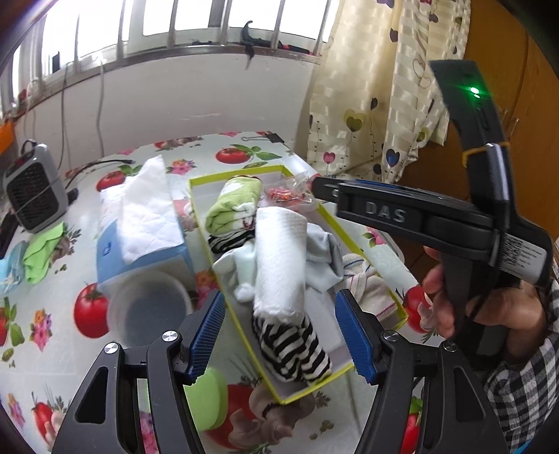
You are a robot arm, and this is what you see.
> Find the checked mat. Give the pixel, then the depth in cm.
I can't answer that: there isn't a checked mat in the photo.
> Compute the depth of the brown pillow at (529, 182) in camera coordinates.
I can't answer that: there isn't a brown pillow in the photo.
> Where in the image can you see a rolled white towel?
(281, 265)
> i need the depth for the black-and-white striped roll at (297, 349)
Estimated at 14 centimetres.
